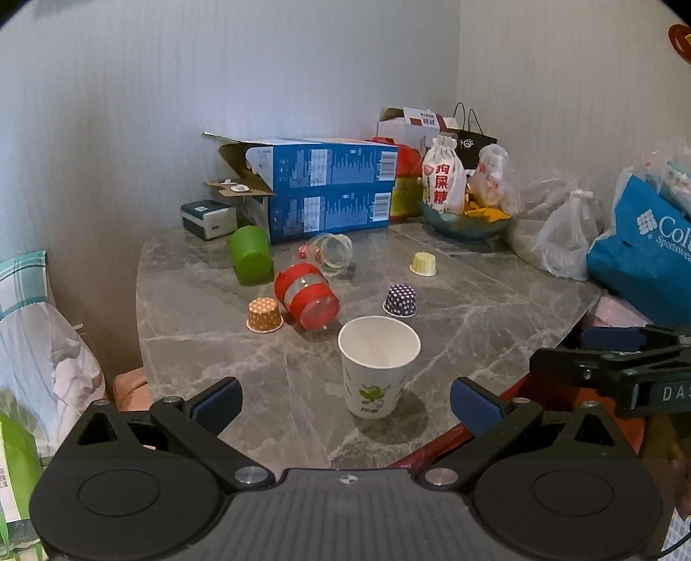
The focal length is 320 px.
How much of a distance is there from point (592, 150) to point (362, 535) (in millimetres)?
1110

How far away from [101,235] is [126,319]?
252 mm

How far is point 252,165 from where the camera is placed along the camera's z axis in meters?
0.543

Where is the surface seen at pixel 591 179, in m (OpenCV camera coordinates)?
(0.758, -0.393, 0.719)

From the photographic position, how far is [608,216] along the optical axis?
24.94 inches

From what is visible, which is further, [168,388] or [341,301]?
[341,301]

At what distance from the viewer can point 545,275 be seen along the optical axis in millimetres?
596

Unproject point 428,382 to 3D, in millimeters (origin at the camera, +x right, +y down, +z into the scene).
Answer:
(90, 83, 338)

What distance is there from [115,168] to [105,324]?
0.424m

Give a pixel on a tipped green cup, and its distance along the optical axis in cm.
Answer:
(251,255), 48.1 cm

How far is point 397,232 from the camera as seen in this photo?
0.743m

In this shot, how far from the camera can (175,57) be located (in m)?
0.510

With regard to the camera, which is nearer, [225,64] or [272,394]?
[272,394]

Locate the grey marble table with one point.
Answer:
[475,311]

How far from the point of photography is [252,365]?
34.8 centimetres

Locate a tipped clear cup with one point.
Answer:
(331,253)

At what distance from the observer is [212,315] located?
425 millimetres

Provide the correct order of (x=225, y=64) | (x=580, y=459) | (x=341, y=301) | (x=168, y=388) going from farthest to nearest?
1. (x=225, y=64)
2. (x=341, y=301)
3. (x=168, y=388)
4. (x=580, y=459)

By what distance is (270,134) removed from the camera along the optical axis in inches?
29.88

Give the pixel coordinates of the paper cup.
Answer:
(379, 367)

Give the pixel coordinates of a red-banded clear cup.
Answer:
(308, 298)

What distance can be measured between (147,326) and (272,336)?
188 millimetres

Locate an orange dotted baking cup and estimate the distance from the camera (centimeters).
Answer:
[264, 316], 39.2 centimeters
